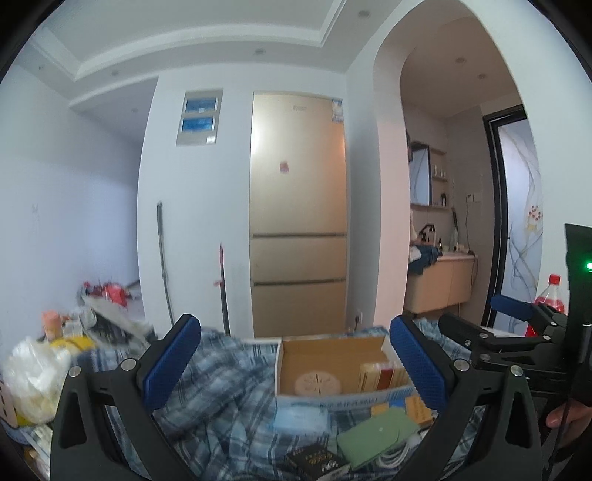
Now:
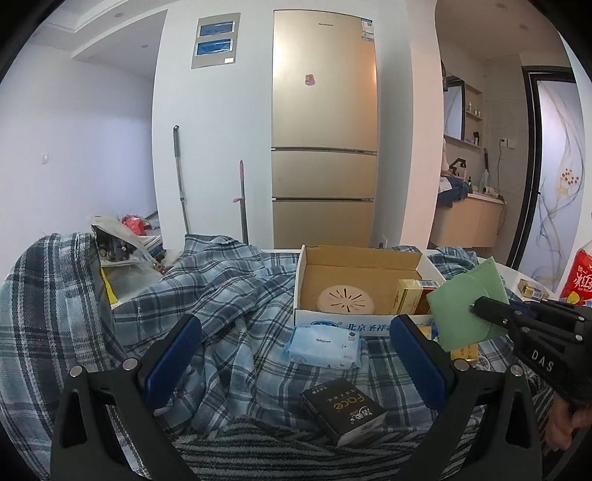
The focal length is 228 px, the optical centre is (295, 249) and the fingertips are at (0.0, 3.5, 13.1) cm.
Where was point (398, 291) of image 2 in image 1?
[361, 374]
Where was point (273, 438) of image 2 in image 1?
out of view
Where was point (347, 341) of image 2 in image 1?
[319, 416]
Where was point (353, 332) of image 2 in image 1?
[323, 409]
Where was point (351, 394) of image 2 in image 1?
[321, 453]
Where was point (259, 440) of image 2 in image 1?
out of view
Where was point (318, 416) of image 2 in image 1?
[298, 469]
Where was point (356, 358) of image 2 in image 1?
[326, 428]
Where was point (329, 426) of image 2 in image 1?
[306, 475]
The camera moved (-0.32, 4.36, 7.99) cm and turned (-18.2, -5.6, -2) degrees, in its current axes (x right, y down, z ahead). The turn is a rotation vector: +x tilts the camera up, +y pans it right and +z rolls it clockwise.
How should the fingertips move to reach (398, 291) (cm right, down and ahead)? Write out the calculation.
Match in image 1: (361, 374)
Lens distortion: noticeable, but triangulation still works here
Without the rotation = (361, 374) rotated by (18.2, 5.6, 2) degrees = (374, 296)
Shift in x = 374 - 398 = -24 px
Pixels from centre = 374 - 295 = 79 px
Depth = (focal length * move right - pixels from centre * move ahead) / shift = (228 * (-0.32) - 79 * 7.99) / (-24) = (-72.96 - 631.21) / (-24) = -704.17 / (-24) = 29.3 cm
Right of the camera ≈ 14.4 cm
Down from the camera ≈ 5.9 cm
Offset = (right, down, depth) - fingertips = (14.4, 5.9, 29.3) - (0.0, 3.5, 13.1) = (14.4, 2.4, 16.2) cm
Between the fingers? no
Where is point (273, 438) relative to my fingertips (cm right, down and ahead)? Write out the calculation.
Match in image 1: out of view, so can't triangulate
Depth by eye ≈ 12.0 cm
Right of the camera ≈ -1.6 cm
Down from the camera ≈ 13.4 cm
Offset = (right, down, depth) - fingertips = (-1.6, 13.4, 12.0) - (0.0, 3.5, 13.1) = (-1.6, 9.9, -1.1) cm
Between the fingers? no
